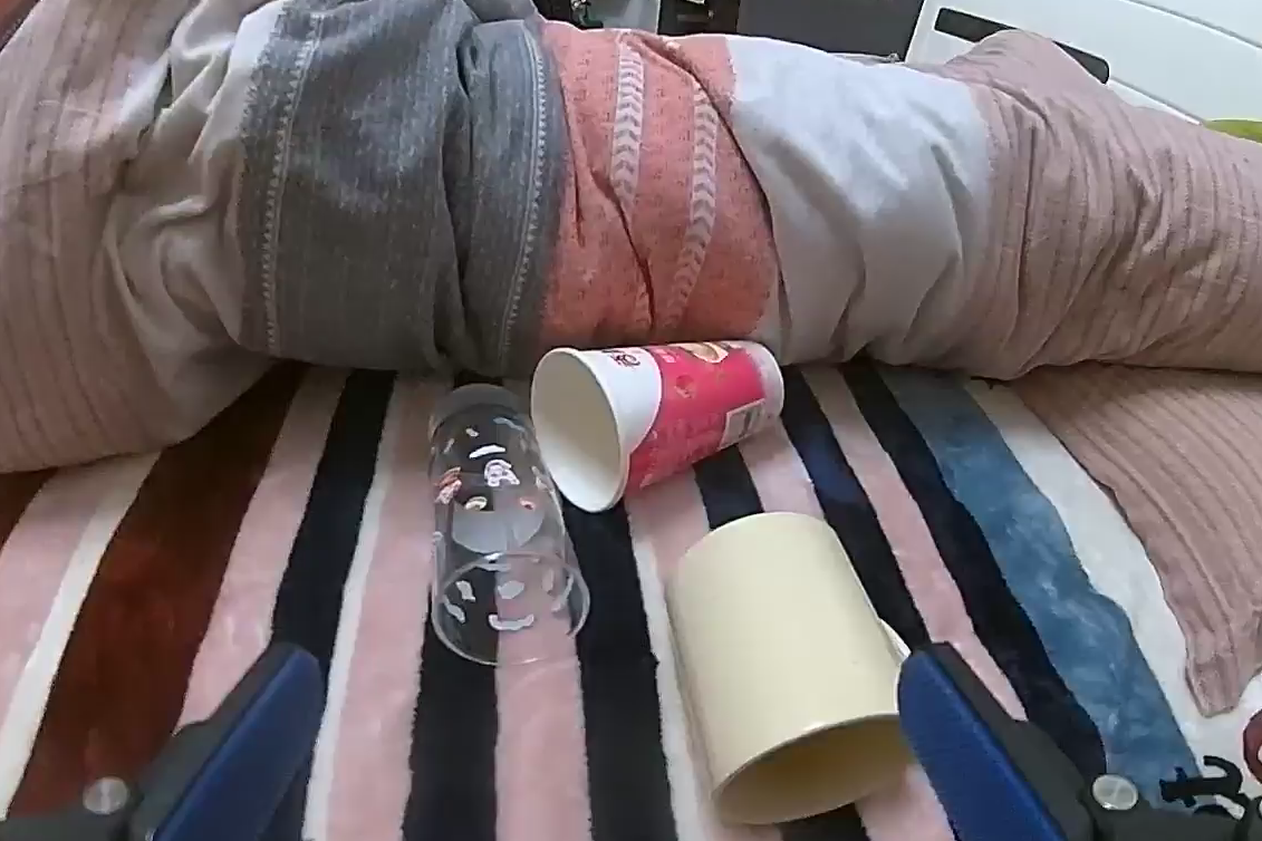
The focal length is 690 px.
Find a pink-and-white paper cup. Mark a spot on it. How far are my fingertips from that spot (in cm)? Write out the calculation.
Where the fingertips would meet: pixel (610, 625), depth ≈ 13.1 cm
Pink-and-white paper cup: pixel (623, 421), depth ≈ 30.4 cm
Forward = object depth - fingertip depth = 30.4 - 13.1 = 17.3 cm
Right of the fingertips ≈ 0.5 cm
Down from the fingertips ≈ -4.6 cm
Total distance = sqrt(forward^2 + right^2 + down^2) = sqrt(17.3^2 + 0.5^2 + (-4.6)^2) = 17.9 cm
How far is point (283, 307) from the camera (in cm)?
31.1
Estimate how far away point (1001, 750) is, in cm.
7.6
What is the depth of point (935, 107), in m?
0.330
